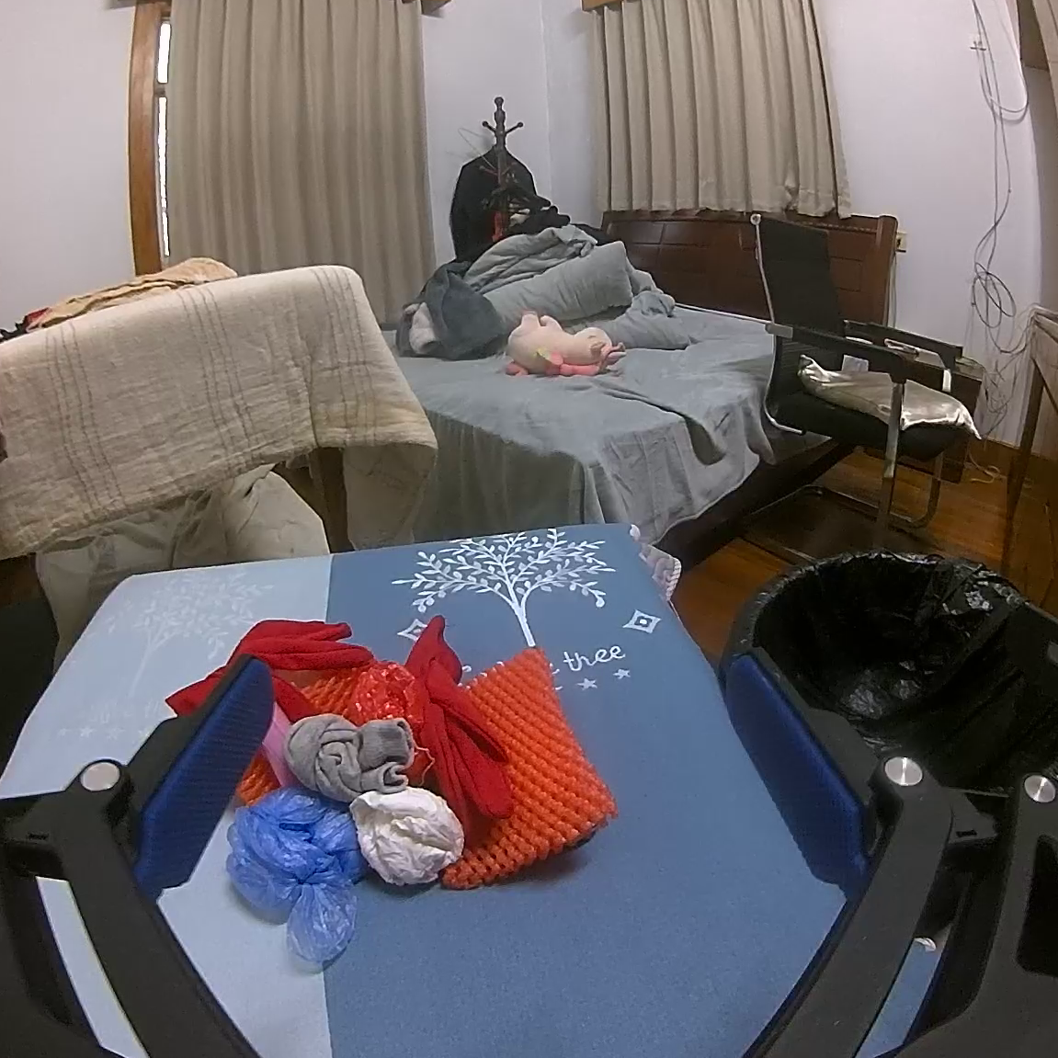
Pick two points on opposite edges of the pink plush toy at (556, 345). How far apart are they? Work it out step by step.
Actual size ≈ 29.9 cm
Edges: (507, 342), (619, 351)
Size in pixels = √((619 − 507)² + (351 − 342)²) = 112 px
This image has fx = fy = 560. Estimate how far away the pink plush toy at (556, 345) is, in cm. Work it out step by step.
Distance from the camera = focal length × actual size ÷ size in pixels = 560 × 29.9 ÷ 112 = 149.5 cm
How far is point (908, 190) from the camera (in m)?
1.757
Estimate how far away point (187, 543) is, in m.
1.635
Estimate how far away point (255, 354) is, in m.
0.724
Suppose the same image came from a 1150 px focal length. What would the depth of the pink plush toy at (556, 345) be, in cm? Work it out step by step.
Distance from the camera = focal length × actual size ÷ size in pixels = 1150 × 29.9 ÷ 112 = 307.0 cm
